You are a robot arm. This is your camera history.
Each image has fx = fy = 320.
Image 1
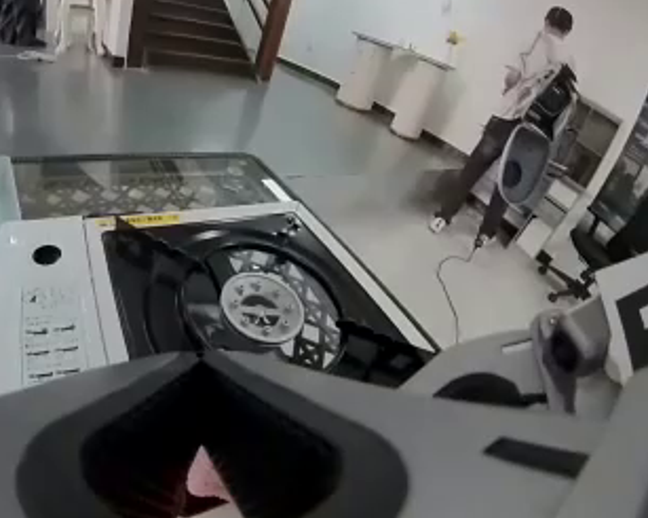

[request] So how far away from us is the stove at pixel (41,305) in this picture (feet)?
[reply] 0.5 feet
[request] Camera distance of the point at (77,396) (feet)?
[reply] 0.2 feet
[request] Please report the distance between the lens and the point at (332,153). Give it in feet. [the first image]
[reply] 7.0 feet
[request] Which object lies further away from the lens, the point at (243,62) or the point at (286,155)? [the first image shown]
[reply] the point at (243,62)
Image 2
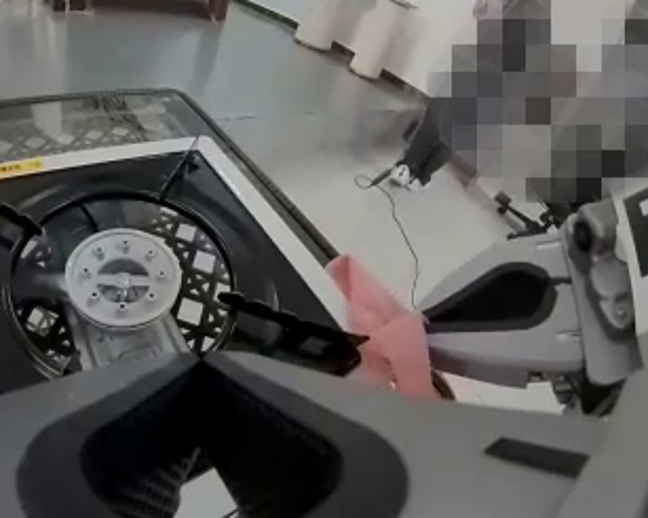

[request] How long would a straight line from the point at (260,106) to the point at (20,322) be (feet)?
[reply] 5.6 feet
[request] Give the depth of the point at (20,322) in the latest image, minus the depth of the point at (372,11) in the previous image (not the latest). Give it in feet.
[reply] -9.1 feet
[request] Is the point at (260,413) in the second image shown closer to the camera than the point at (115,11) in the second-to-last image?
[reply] yes
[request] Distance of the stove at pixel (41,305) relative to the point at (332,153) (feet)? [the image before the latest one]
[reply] 7.0 feet
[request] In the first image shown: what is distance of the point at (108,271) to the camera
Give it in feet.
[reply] 0.7 feet
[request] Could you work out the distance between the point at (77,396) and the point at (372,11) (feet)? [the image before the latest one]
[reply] 12.8 feet
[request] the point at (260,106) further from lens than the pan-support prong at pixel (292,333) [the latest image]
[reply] yes
